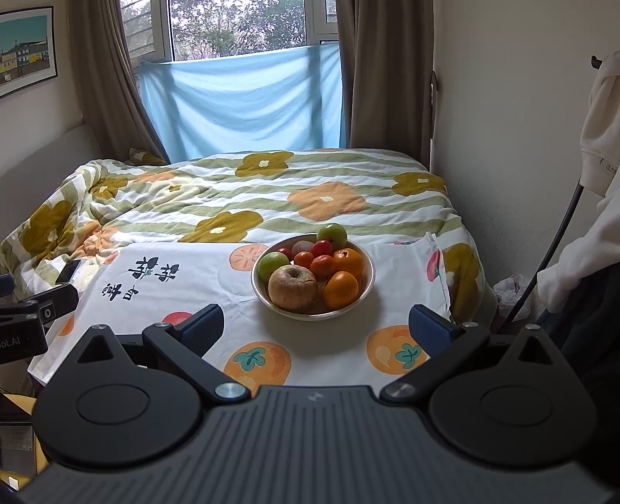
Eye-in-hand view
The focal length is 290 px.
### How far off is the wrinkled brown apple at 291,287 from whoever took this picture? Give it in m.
0.392 metres

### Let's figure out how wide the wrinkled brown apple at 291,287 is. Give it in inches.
2.8 inches

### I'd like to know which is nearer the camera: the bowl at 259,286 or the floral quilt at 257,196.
The bowl

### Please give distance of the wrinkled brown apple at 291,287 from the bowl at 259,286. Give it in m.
0.077 metres

